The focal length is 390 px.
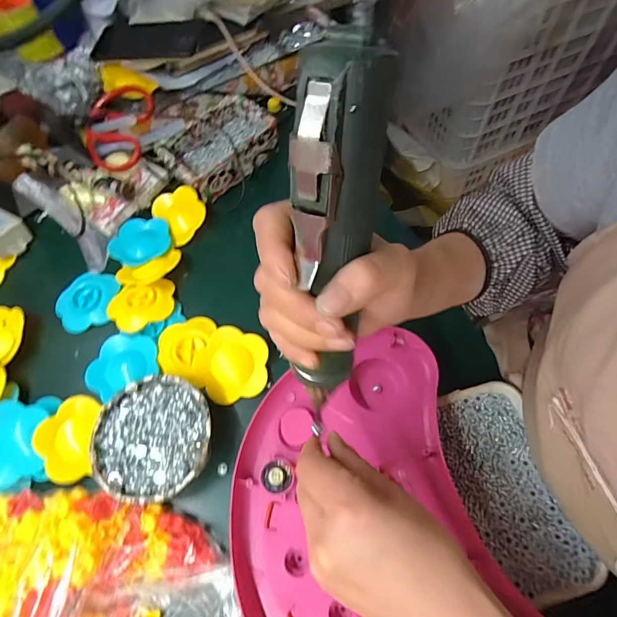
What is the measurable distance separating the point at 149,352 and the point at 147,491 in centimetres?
14.9

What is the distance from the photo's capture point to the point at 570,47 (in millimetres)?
818

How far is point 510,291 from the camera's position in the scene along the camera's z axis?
0.35 metres

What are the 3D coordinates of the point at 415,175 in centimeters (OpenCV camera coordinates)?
(29.2, -36.3, 107.7)

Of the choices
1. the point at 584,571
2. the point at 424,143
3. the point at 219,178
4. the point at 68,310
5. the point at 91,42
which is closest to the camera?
the point at 584,571

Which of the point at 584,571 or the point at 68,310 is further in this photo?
the point at 68,310

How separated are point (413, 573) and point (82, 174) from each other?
1.925 ft

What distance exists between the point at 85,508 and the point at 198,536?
10.5 centimetres

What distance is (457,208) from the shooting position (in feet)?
1.17

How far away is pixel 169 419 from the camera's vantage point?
1.280 ft

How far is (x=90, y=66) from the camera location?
1.919 ft

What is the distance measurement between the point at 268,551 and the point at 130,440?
16.5 centimetres

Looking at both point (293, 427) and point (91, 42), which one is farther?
point (91, 42)

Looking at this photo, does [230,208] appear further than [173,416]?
Yes

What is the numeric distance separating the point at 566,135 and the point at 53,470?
0.53 m

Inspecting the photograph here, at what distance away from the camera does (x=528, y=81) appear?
0.86m

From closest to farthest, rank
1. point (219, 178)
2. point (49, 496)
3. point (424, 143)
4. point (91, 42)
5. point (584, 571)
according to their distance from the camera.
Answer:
1. point (584, 571)
2. point (49, 496)
3. point (219, 178)
4. point (91, 42)
5. point (424, 143)

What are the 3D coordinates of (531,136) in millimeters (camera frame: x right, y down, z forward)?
(575, -444, 1019)

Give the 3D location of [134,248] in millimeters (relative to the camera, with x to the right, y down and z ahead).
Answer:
(-228, -79, 517)

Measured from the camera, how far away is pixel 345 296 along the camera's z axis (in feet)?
0.62

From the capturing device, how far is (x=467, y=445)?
38.1 cm

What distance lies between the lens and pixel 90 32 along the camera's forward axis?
58.6 cm
